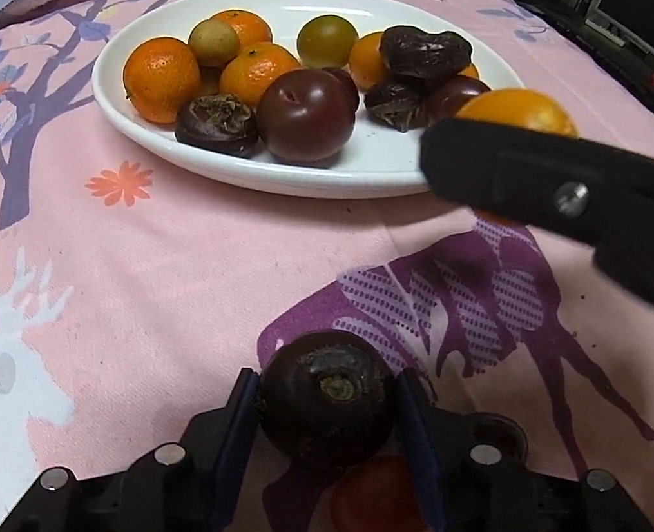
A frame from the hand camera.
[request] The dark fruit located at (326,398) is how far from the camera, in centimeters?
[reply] around 10.5 cm
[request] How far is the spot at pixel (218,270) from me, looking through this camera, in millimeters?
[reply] around 145 mm
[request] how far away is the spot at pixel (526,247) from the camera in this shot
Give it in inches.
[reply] around 6.8 in
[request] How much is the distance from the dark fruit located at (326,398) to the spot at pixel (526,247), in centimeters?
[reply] around 12.7 cm
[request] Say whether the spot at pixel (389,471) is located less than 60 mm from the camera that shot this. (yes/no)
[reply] no
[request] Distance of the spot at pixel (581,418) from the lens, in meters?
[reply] around 0.128 m
